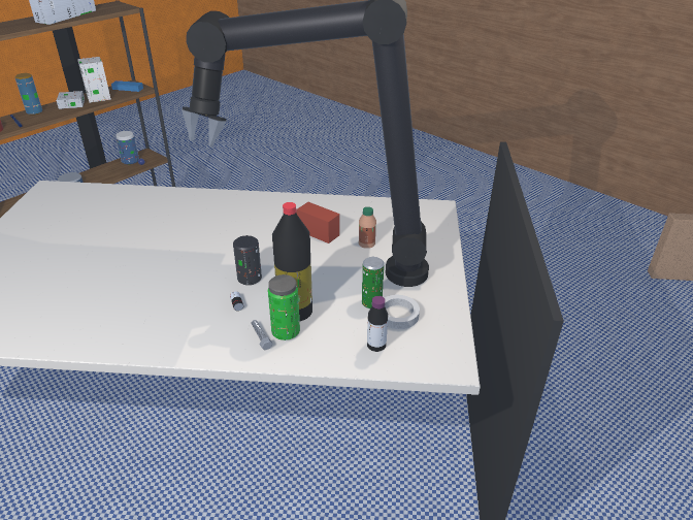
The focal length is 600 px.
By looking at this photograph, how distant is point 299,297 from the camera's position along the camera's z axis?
4.759 feet

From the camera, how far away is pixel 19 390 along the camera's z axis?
2.296m

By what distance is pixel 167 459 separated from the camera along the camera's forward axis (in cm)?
204.9

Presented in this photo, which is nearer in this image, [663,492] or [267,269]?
[267,269]

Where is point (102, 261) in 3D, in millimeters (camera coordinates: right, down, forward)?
(-684, 4, 1694)

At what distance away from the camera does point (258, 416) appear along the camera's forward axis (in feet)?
7.212

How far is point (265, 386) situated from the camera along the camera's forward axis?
2.315 m

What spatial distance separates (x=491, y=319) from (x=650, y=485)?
806 mm

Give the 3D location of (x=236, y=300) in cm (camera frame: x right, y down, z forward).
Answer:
(-27.8, 10.3, 151.8)

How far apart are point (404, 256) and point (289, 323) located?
14.27 inches

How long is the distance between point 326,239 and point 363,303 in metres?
0.311

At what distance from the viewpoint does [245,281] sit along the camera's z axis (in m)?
1.598

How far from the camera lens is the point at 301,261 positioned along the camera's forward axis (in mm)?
1393

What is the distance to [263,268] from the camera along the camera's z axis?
1671mm

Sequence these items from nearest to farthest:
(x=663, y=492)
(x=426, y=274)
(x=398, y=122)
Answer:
(x=398, y=122) < (x=426, y=274) < (x=663, y=492)

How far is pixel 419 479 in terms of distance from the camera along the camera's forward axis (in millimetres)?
1987

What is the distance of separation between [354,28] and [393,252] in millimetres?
564

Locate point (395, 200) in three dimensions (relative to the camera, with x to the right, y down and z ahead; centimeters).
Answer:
(12.3, -14.8, 149.0)

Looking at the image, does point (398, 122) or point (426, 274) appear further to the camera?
point (426, 274)

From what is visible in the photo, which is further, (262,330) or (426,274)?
(426,274)

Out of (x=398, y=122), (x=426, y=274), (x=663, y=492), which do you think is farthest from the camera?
(x=663, y=492)

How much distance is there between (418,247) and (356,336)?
28.7cm

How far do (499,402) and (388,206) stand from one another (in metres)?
0.705
